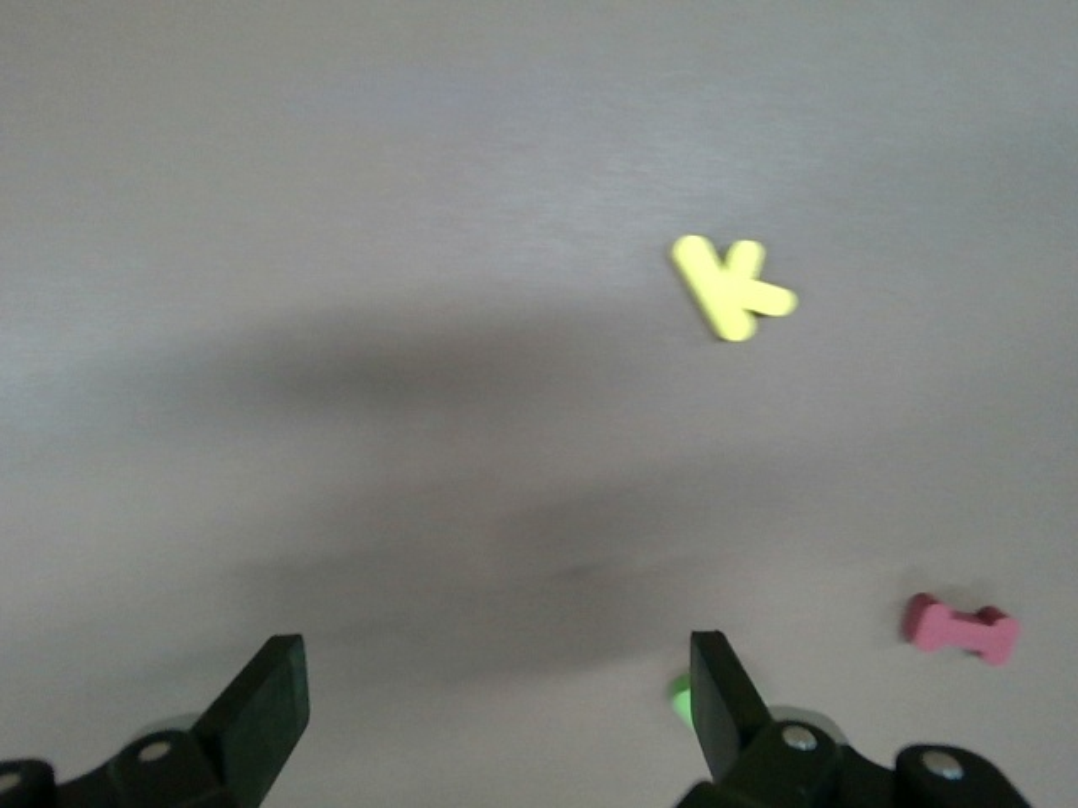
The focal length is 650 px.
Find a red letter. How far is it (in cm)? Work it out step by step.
Pixel: (960, 628)
Edge pixels: (903, 617), (1016, 640)
Size in the image = √((1016 − 903)² + (640 − 617)²) = 115 px
Actual size ≈ 3.5 cm
Depth = focal length × actual size ÷ size in the image = 650 × 3.5 ÷ 115 = 19.8 cm
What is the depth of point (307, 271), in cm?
18.6
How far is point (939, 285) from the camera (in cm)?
19.2
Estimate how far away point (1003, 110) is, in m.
0.18
